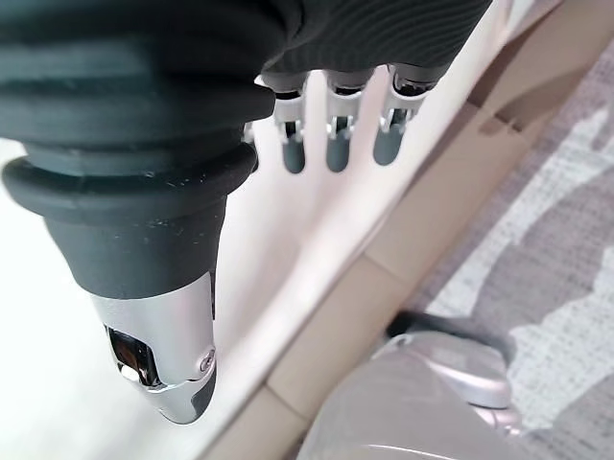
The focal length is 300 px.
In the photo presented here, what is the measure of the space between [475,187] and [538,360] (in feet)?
1.137

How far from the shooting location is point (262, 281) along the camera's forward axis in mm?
285

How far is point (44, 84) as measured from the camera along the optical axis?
3.9 centimetres

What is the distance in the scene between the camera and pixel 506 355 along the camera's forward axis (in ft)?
1.665

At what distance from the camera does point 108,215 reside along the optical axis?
0.049 m

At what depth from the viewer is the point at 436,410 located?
137 mm

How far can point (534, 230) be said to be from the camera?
535 mm

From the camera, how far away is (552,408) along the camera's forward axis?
1.558 feet

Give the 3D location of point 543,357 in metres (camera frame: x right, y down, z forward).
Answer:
(0.405, 0.183, 0.491)

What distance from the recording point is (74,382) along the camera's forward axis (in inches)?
9.89

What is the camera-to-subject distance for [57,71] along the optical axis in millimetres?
38

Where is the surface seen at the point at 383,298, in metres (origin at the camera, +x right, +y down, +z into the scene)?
(0.107, 0.063, 0.359)

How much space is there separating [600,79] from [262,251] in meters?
0.727

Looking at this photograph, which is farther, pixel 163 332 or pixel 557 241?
pixel 557 241

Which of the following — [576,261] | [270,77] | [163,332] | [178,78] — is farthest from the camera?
[576,261]

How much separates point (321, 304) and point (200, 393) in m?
0.278

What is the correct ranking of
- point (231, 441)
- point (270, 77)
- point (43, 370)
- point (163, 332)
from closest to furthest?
point (163, 332) < point (270, 77) < point (43, 370) < point (231, 441)

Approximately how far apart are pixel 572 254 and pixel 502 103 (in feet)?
1.091

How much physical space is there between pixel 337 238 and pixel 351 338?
0.431 ft

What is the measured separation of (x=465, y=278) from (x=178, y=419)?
57.5cm

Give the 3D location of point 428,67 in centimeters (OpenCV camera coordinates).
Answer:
(4.3, -5.6, 9.6)

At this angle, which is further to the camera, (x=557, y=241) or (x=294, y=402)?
(x=557, y=241)

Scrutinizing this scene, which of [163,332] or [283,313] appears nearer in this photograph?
[163,332]
